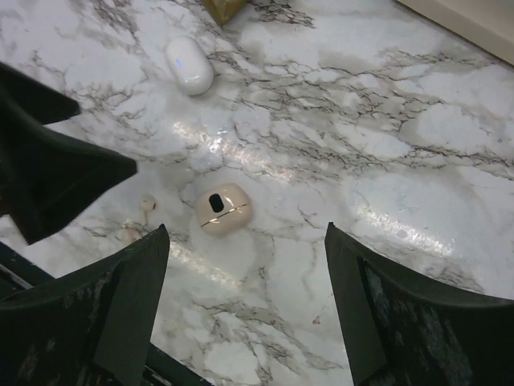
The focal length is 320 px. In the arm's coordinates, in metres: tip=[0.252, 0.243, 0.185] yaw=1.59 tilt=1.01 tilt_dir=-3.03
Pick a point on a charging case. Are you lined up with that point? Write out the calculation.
Charging case: at (223, 208)
Where the gripper would land if it went straight down: (278, 236)
Error right in the picture ≈ -0.050 m
Error up in the picture ≈ 0.027 m
Picture right, in the arm's axes = (cos(yaw), sin(yaw)) = (cos(1.59), sin(1.59)) = (-0.019, 1.000)
Picture up, in the arm's axes = (-sin(yaw), cos(yaw)) = (-1.000, -0.019)
Move = error right · picture right + error up · picture up = -0.050 · (-0.019, 1.000) + 0.027 · (-1.000, -0.019) = (-0.026, -0.051) m
Goal = tip + move = (0.252, 0.243) + (-0.026, -0.051) = (0.226, 0.192) m
Distance to move = √((-0.026)² + (-0.051)²) = 0.057 m
Lined up (within 0.02 m)? 0.057 ≥ 0.02, so no
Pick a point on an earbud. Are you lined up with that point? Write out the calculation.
Earbud: at (148, 203)
Where the gripper would land if it went straight down: (278, 236)
Error right in the picture ≈ -0.137 m
Error up in the picture ≈ 0.037 m
Picture right, in the arm's axes = (cos(yaw), sin(yaw)) = (cos(1.59), sin(1.59)) = (-0.019, 1.000)
Picture up, in the arm's axes = (-sin(yaw), cos(yaw)) = (-1.000, -0.019)
Move = error right · picture right + error up · picture up = -0.137 · (-0.019, 1.000) + 0.037 · (-1.000, -0.019) = (-0.034, -0.138) m
Goal = tip + move = (0.252, 0.243) + (-0.034, -0.138) = (0.218, 0.105) m
Distance to move = √((-0.034)² + (-0.138)²) = 0.142 m
Lined up (within 0.02 m)? 0.142 ≥ 0.02, so no
